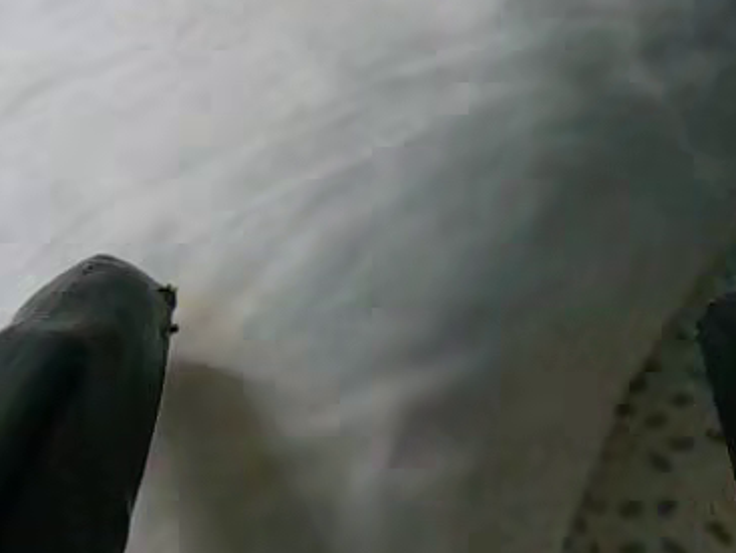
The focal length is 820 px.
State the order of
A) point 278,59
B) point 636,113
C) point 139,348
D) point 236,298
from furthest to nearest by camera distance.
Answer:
point 636,113
point 278,59
point 236,298
point 139,348

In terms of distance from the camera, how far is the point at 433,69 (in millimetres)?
136

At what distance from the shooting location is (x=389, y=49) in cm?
13.7

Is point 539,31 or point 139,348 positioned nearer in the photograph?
point 139,348

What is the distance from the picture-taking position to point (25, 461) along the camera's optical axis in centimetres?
6.3

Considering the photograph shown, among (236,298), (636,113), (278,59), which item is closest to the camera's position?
(236,298)

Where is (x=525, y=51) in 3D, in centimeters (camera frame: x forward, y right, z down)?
(14.4, 2.8, -3.9)

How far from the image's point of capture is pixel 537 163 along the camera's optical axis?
135 millimetres

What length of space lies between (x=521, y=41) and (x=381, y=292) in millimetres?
58

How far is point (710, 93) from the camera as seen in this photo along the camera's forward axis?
0.19m

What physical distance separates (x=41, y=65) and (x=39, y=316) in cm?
7.1

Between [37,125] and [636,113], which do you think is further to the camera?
[636,113]

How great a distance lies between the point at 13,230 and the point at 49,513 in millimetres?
64

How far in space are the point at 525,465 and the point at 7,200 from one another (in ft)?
0.29

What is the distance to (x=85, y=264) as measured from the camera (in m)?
0.09

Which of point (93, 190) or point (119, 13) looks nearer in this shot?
point (93, 190)

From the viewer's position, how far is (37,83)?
0.13 metres

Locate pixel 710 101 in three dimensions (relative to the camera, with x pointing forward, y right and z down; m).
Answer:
(0.186, 0.078, -0.040)

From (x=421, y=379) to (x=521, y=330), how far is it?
0.070 ft

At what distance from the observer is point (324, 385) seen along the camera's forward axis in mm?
109

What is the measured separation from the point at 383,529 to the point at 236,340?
0.03 m

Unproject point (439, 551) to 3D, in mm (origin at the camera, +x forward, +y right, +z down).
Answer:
(112, 10, 37)

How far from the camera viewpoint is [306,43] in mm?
136
